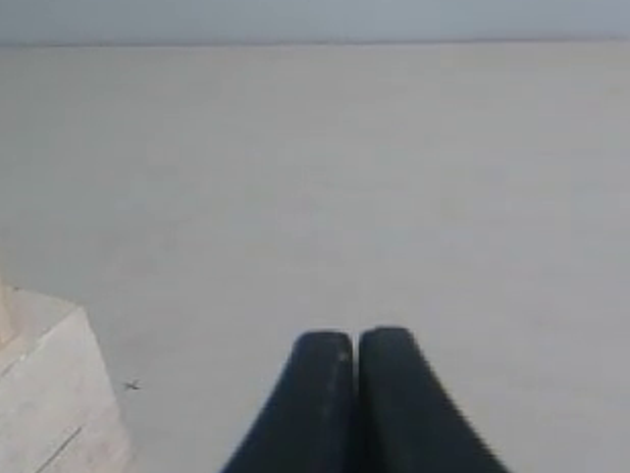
Between the surface at [206, 160] and the surface at [190, 1], the object deeper in the scene is the surface at [190, 1].
The distance between the lens and the surface at [453, 337] is 45.3 centimetres.
The camera is separated from the surface at [616, 158] by 55.7 centimetres.
Of the surface at [37, 270] and the surface at [447, 361], nearest the camera position is the surface at [447, 361].
In the real scene, the surface at [190, 1] and the surface at [447, 361] are separated by 46.4 centimetres, point to point.
Judging by eye, the surface at [47, 447] is 38.7 centimetres from the camera.
The vector from the surface at [47, 447] to the surface at [37, 270] has a length of 19.2 centimetres.
